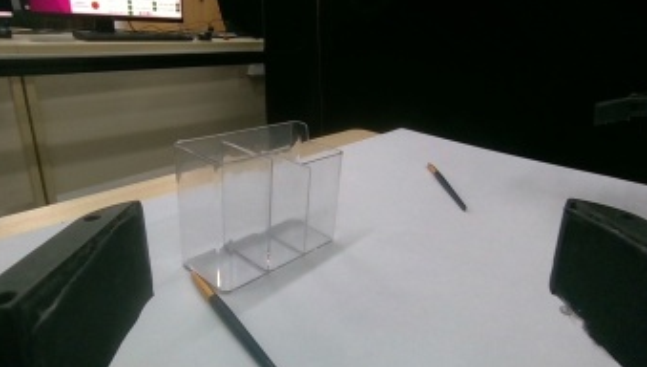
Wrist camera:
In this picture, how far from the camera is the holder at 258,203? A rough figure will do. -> Around 0.29 metres.
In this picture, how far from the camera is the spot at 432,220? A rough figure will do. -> Around 0.44 metres.
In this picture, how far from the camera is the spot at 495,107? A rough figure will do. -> Around 1.34 metres.
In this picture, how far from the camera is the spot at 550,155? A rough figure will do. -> Around 1.26 metres.
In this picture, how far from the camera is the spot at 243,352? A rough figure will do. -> Around 0.25 metres.
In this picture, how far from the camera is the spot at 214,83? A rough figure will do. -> Around 1.81 metres.
